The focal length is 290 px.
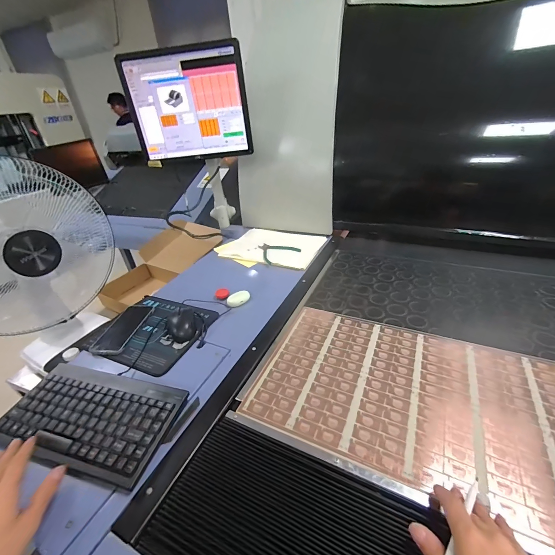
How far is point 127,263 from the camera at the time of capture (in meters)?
2.321

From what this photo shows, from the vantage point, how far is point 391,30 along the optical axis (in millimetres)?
1021

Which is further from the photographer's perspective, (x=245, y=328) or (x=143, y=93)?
(x=143, y=93)

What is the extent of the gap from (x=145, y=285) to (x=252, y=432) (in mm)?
1140

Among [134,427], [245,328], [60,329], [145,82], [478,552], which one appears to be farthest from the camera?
[60,329]

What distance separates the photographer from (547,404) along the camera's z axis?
43.8cm

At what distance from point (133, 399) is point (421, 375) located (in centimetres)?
49.6

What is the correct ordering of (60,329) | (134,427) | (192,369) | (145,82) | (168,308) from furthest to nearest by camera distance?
(60,329), (145,82), (168,308), (192,369), (134,427)

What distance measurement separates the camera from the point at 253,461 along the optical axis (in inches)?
16.27

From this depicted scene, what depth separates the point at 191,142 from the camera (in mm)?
949

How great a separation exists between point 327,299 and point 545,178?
126.5cm

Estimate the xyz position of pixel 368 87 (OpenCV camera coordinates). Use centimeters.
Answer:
(36.9, -76.6, 115.9)

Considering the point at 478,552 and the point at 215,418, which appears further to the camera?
the point at 215,418

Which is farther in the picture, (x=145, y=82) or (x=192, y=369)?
(x=145, y=82)

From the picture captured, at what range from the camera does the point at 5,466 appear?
0.348 meters

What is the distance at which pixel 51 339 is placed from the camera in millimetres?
1027

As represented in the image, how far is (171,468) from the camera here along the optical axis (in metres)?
0.405

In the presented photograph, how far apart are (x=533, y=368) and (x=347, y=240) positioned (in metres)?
0.648

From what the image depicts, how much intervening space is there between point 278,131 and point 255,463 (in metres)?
0.983

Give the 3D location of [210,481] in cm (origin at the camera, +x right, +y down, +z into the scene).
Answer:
(-9.2, 28.1, 39.5)

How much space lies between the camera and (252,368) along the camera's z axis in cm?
55.0

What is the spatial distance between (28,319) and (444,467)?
1.068 metres

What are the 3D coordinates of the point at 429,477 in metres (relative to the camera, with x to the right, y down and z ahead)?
(0.195, 0.255, 0.366)
